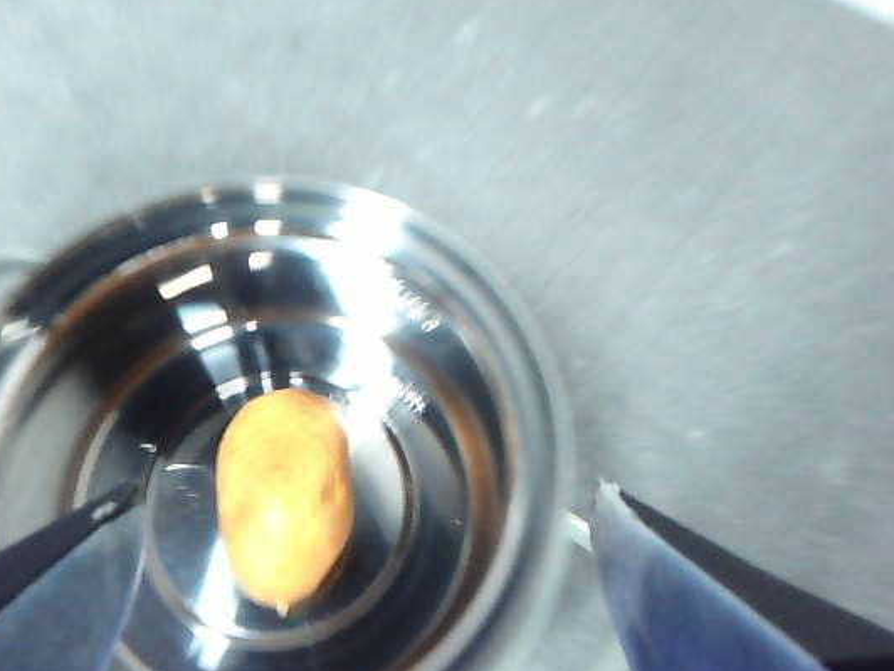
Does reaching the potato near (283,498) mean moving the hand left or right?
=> Left.
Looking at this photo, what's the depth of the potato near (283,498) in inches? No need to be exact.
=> Approximately 12 in.
